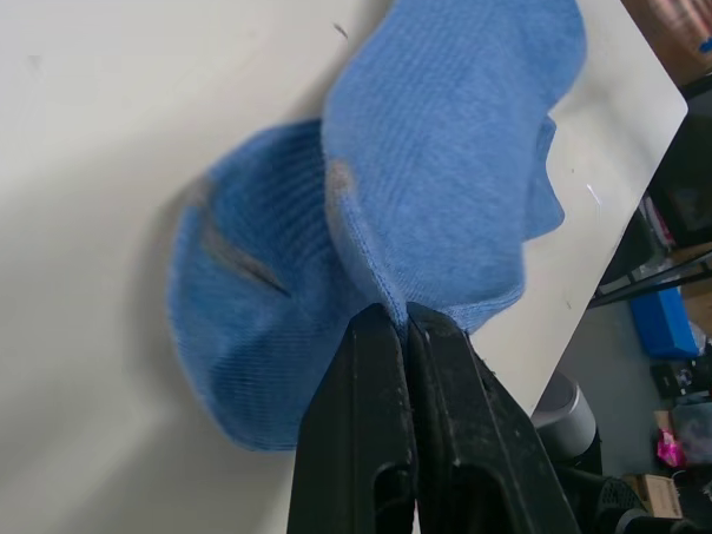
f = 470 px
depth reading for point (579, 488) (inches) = 13
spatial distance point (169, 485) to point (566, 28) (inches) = 9
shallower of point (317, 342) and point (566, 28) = point (317, 342)
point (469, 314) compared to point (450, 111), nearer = point (469, 314)
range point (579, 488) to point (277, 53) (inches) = 14
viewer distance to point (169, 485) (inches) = 4
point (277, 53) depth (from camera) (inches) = 6
